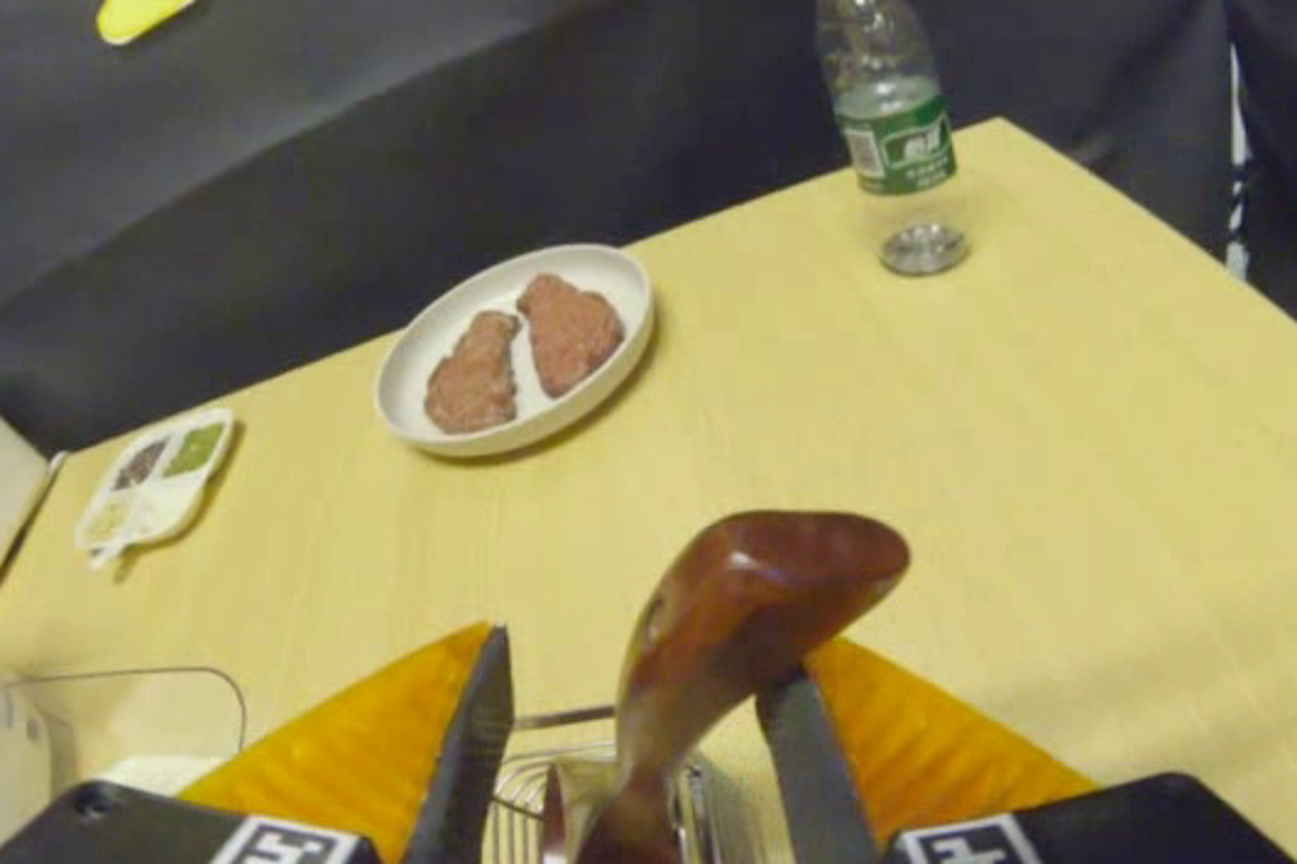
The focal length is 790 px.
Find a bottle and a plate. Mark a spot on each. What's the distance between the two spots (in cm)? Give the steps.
Bottle: at (877, 62), depth ~ 37.2 cm
Plate: at (583, 265), depth ~ 55.5 cm
Offset in the image plane ~ 19.1 cm
Depth offset = 55.5 - 37.2 = 18.3 cm
Straight-line distance = sqrt(offset in the image plane**2 + depth offset**2) = sqrt(19.1**2 + 18.3**2) = 26.5 cm
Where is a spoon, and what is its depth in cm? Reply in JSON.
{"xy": [779, 576], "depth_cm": 9.8}
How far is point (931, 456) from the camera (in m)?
0.328
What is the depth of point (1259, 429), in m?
0.253
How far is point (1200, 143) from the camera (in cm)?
70.4
